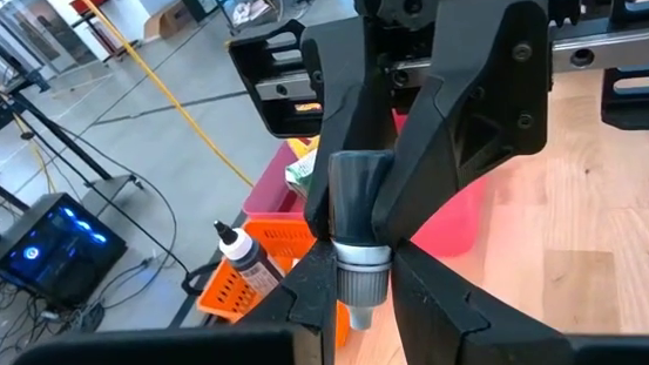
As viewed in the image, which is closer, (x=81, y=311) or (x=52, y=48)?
(x=81, y=311)

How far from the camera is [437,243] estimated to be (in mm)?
359

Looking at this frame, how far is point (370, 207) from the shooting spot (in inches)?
3.80

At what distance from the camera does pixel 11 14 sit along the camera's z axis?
190.27 inches

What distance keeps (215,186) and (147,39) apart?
466.9 centimetres

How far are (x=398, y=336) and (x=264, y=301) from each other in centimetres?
28.7

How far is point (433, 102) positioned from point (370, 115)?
2.9 cm

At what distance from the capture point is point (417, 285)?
79mm

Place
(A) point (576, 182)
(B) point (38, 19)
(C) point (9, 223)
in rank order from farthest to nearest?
(B) point (38, 19), (C) point (9, 223), (A) point (576, 182)

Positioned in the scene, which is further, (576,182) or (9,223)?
(9,223)

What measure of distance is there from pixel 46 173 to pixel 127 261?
142.7cm

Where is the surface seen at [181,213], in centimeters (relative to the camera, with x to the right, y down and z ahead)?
(-85.9, 18.3, 228.5)

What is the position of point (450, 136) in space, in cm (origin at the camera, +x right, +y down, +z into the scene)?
(3.5, -1.3, 10.6)

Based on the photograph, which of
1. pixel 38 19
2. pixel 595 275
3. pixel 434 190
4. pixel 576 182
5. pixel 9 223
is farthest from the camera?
pixel 38 19

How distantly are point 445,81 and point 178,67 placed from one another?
16.419 feet

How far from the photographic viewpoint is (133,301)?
74.74 inches

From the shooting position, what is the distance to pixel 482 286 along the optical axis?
321mm

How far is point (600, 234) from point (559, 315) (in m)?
0.082

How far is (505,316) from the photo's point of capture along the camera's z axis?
6.2 centimetres

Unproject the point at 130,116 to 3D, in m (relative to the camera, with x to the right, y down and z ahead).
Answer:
(-2.037, -0.691, 4.004)

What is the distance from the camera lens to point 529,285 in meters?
0.304

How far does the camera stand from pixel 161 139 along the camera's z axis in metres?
3.246

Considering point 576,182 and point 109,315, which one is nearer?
point 576,182
